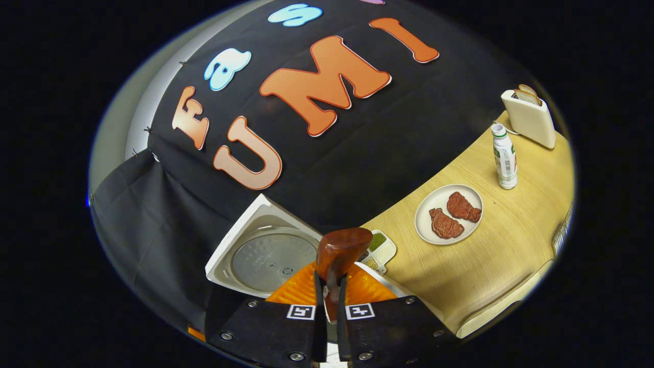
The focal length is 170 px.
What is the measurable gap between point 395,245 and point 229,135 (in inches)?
29.58

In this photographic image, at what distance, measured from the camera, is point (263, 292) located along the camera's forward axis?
25.3 cm

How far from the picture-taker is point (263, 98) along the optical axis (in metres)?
0.449

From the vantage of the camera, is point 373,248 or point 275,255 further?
point 373,248

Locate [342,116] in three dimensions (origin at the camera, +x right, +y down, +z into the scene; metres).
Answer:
(0.045, -0.262, 0.484)

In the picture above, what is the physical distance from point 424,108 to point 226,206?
101.1 centimetres

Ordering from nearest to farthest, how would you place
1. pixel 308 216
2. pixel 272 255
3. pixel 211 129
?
pixel 272 255 < pixel 211 129 < pixel 308 216

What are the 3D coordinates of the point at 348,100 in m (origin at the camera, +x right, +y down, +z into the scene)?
(0.064, -0.314, 0.450)

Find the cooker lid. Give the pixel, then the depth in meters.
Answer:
(265,258), 0.244 meters

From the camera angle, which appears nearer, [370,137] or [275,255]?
[275,255]

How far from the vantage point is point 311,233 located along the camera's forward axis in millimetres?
271

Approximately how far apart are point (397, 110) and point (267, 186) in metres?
0.608

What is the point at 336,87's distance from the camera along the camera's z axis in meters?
0.426

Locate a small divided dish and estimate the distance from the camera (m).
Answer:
(379, 249), 0.468 m

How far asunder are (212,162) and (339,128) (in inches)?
23.09

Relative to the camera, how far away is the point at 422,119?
0.458 m

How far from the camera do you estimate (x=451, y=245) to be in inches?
11.66

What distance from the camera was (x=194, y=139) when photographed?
53.3 cm

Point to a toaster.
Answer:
(528,115)

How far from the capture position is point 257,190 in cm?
69.6

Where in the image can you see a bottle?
(504,159)

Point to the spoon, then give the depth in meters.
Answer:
(342, 248), 0.072 meters
